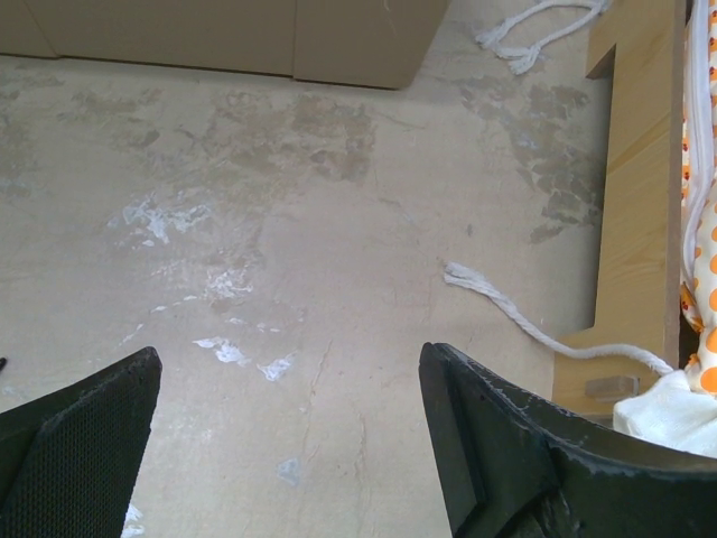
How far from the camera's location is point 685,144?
0.34m

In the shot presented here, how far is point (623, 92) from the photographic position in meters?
0.40

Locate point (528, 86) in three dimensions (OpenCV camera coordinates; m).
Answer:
(0.159, -0.172, 0.466)

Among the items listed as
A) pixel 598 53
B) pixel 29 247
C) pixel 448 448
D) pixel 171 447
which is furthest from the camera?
pixel 598 53

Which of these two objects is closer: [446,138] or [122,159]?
[122,159]

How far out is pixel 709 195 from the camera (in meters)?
0.32

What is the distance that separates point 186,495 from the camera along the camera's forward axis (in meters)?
0.31

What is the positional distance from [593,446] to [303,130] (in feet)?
1.23

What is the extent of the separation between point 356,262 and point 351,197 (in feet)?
0.19

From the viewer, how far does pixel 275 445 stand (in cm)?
32.6

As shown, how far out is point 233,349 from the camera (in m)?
0.34

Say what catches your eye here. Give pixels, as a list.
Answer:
- white cord (525,323)

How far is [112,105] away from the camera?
0.39 meters

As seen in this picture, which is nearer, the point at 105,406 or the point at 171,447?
the point at 105,406

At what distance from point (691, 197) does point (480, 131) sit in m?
0.18

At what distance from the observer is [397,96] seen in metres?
0.44

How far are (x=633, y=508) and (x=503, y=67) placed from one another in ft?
1.57

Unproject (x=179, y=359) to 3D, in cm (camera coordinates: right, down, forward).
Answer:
(-12.8, 6.4, 33.4)
